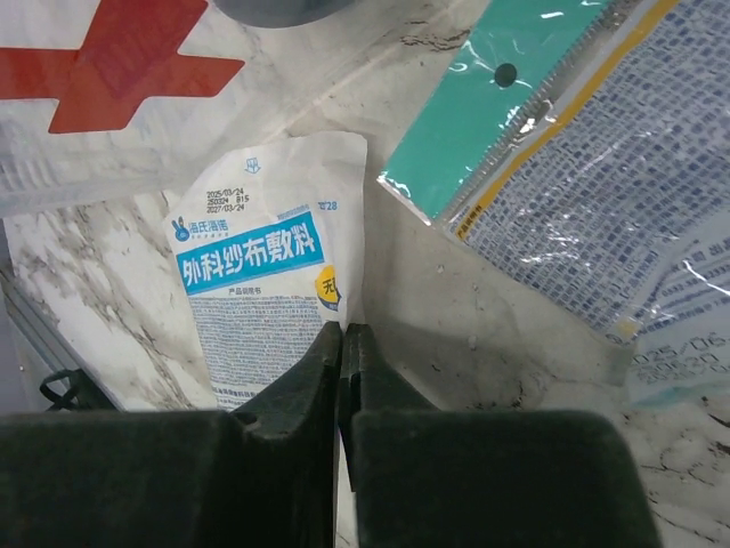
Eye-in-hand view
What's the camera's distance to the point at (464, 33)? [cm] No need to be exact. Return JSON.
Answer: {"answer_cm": 11}
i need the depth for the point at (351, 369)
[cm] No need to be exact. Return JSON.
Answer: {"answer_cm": 10}
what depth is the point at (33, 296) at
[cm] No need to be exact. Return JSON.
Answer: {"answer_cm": 44}
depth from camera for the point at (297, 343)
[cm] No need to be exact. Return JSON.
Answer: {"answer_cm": 16}
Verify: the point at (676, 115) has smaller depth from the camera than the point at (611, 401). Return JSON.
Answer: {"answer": true}
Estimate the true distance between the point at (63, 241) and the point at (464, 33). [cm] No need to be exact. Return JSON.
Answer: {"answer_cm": 35}
